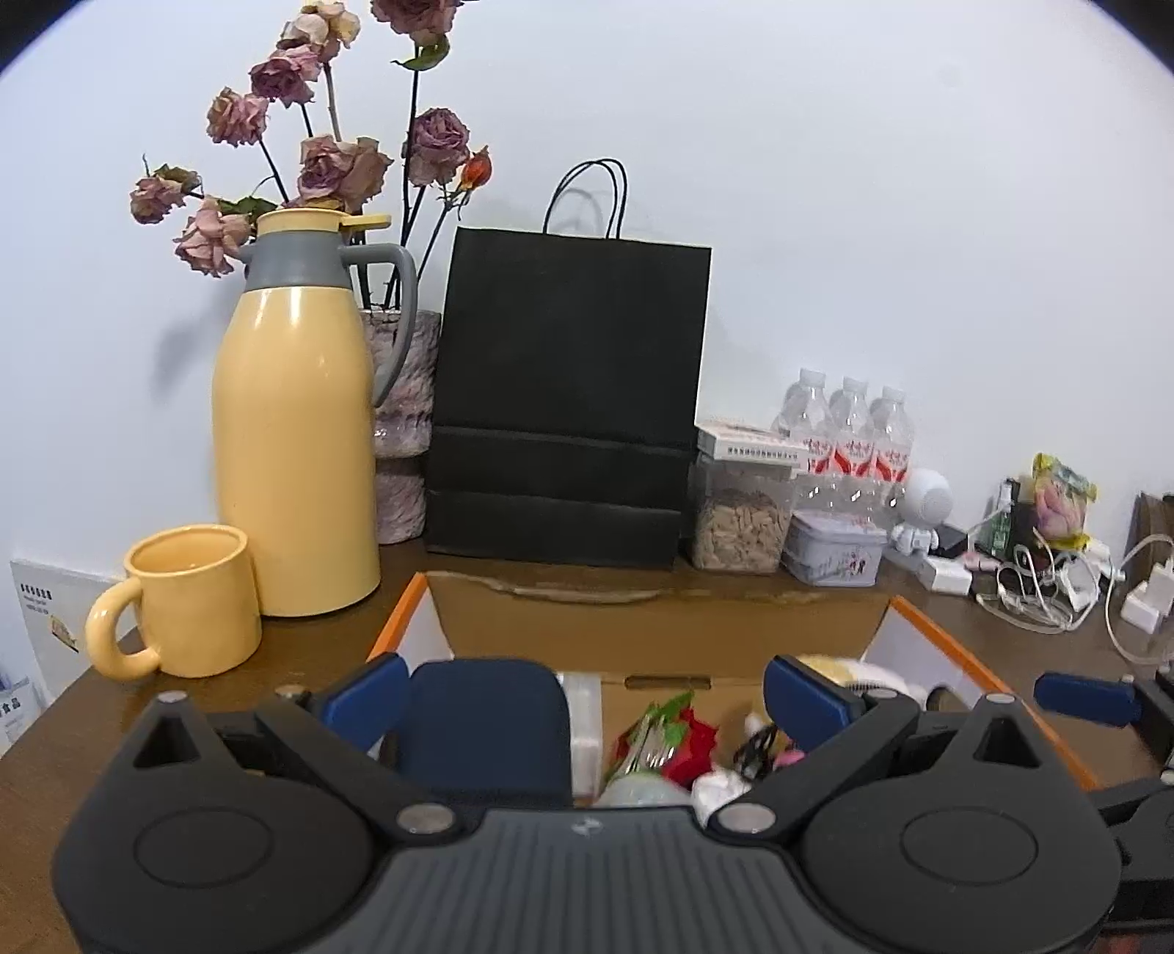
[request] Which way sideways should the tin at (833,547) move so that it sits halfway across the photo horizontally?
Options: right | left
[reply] left
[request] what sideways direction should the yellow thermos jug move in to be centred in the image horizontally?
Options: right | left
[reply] right
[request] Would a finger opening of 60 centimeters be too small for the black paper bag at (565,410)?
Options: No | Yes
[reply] No
